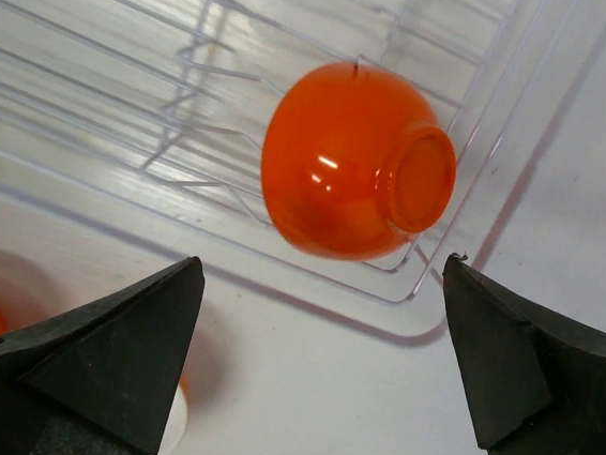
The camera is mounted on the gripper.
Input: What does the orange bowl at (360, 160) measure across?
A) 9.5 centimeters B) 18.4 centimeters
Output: A) 9.5 centimeters
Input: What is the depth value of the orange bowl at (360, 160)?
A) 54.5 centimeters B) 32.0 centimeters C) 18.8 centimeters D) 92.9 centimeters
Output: C) 18.8 centimeters
